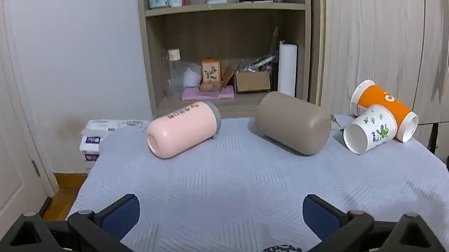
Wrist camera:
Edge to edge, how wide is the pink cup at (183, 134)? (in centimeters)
The pink cup at (183, 134): about 6.0 cm.
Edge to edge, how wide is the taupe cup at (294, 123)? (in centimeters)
The taupe cup at (294, 123): about 7.4 cm.
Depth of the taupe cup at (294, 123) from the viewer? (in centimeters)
About 34.9 cm.
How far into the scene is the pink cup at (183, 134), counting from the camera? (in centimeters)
I'd estimate 36.4 cm.
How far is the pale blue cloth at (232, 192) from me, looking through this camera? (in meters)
0.303 m.
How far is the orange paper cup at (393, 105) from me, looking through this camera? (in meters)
0.387 m, roughly.
